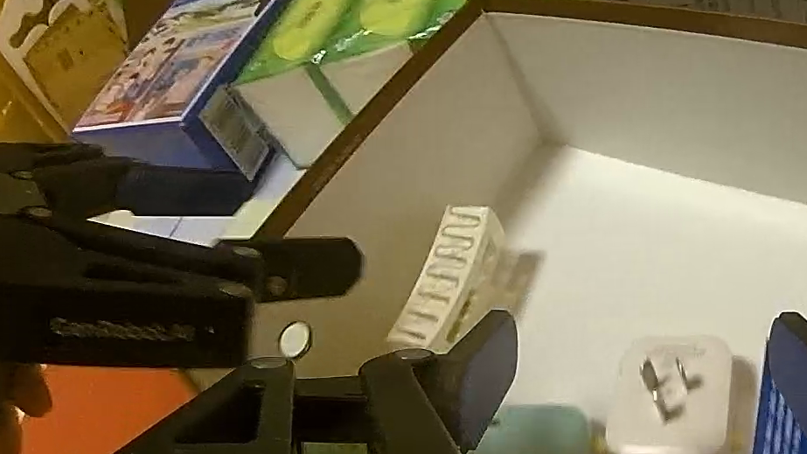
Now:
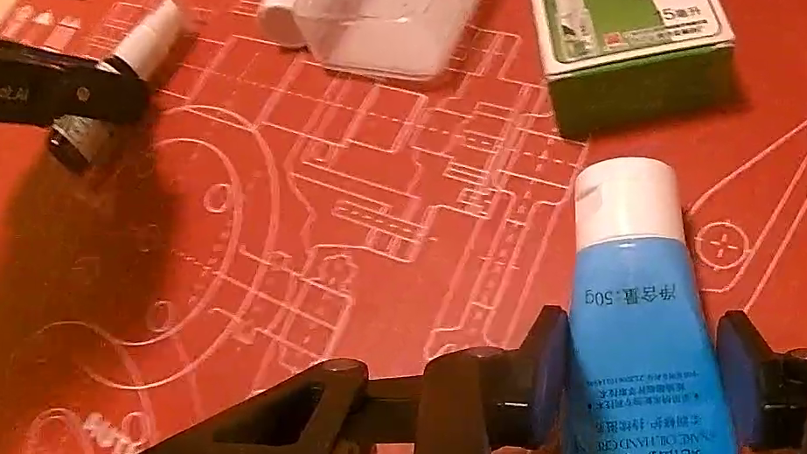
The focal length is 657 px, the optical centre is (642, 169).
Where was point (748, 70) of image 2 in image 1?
out of view
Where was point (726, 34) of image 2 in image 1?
out of view
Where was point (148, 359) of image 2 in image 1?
out of view
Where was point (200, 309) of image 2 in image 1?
out of view
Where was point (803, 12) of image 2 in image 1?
out of view
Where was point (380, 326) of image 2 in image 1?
out of view
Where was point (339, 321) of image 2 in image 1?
out of view
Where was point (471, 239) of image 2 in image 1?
out of view
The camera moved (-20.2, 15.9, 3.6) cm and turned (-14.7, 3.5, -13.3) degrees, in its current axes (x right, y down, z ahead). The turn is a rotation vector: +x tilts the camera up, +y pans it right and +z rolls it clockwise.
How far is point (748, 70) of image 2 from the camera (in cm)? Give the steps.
Match in image 1: out of view, so can't triangulate
Depth by eye ≈ 21.7 cm
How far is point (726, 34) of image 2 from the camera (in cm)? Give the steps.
Match in image 1: out of view, so can't triangulate
Depth by eye ≈ 18.6 cm
